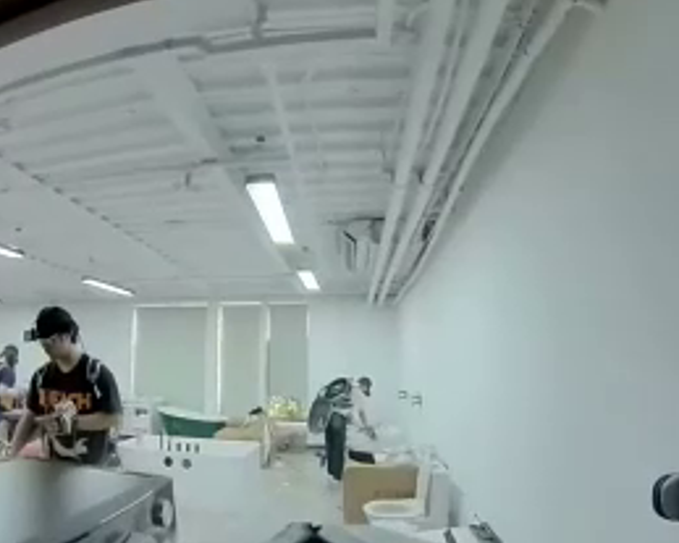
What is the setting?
a large white indoor room
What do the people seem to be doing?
They seem to be handling items at separate work areas while wearing backpacks or similar gear.
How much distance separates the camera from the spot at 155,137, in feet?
8
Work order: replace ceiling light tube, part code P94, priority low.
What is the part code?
The part code is P94.
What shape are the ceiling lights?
long and rectangular
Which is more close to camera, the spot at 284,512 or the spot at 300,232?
spot at 284,512
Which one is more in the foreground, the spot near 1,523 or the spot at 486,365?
spot near 1,523
